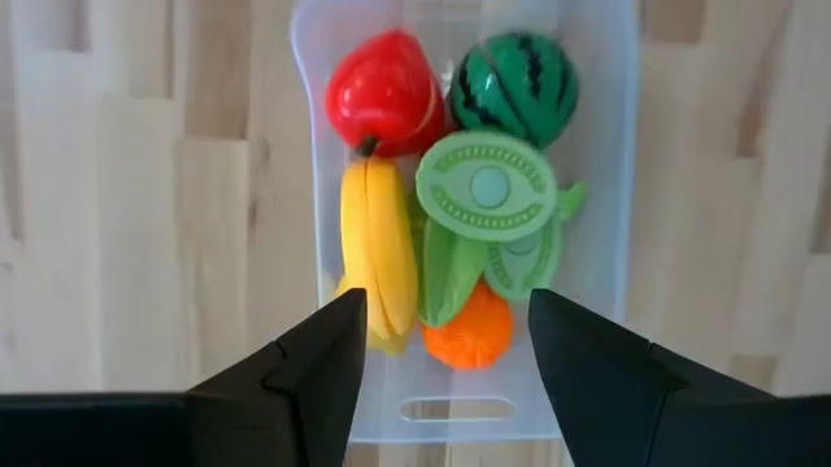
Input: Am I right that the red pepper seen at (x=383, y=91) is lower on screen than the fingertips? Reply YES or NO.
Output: NO.
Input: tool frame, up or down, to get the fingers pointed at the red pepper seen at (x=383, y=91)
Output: up
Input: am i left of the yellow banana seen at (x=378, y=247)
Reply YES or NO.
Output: NO.
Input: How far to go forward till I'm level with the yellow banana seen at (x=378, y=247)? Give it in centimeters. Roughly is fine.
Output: 8
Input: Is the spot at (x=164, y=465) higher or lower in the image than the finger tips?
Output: Lower.
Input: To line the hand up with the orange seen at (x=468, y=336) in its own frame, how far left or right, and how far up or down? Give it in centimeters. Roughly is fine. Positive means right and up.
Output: [2, -7]
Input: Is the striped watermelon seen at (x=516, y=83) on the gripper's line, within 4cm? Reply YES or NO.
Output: NO.
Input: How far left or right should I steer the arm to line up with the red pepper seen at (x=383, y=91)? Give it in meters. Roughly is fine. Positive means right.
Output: -0.03
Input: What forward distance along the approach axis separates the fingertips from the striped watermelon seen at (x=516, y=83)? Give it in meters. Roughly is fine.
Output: 0.11
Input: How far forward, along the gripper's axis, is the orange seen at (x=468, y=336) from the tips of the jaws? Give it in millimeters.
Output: 98
